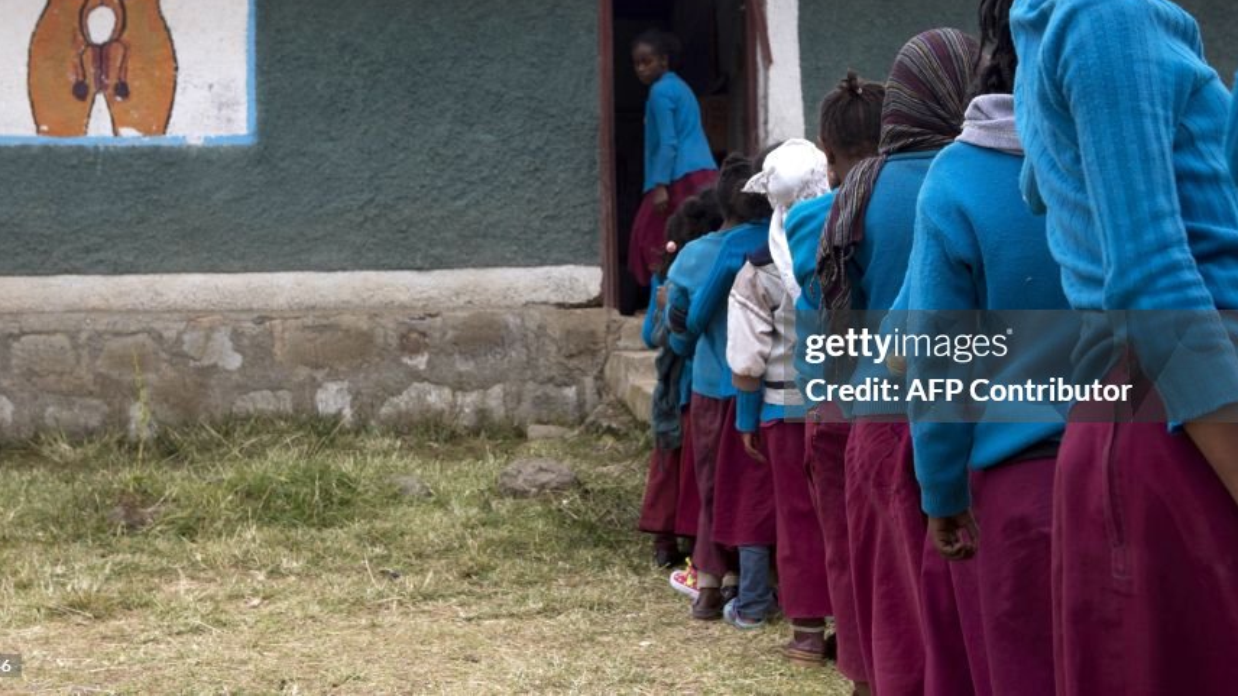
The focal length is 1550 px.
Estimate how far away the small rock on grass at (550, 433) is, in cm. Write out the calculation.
Edge pixels: (525, 433), (573, 431)
Physical span ≈ 25.3 cm
Apparent span = √((573 − 525)² + (433 − 431)²) = 48 px
Depth = focal length × physical span / apparent span = 1550 × 25.3 / 48 = 817.0 cm
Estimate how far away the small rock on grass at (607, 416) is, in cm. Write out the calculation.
Edge pixels: (584, 419), (639, 427)
Physical span ≈ 29.2 cm
Apparent span = √((639 − 584)² + (427 − 419)²) = 56 px
Depth = focal length × physical span / apparent span = 1550 × 29.2 / 56 = 808.2 cm
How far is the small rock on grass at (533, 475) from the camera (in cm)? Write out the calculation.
Edge pixels: (496, 485), (576, 473)
Physical span ≈ 35.9 cm
Apparent span = √((576 − 496)² + (485 − 473)²) = 81 px
Depth = focal length × physical span / apparent span = 1550 × 35.9 / 81 = 687.0 cm
